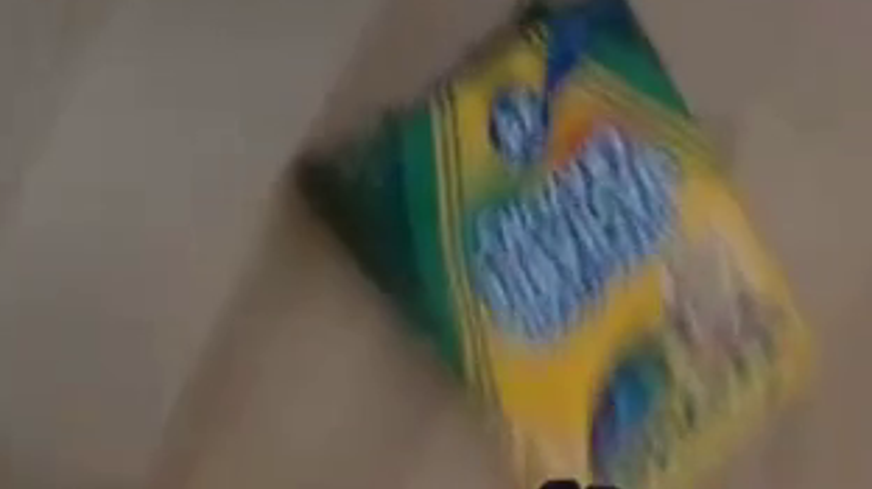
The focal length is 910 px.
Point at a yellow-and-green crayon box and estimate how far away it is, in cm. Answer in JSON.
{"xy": [532, 202], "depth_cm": 16.6}
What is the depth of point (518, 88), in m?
0.163
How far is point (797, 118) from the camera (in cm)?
23.1
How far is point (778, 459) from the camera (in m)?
0.235
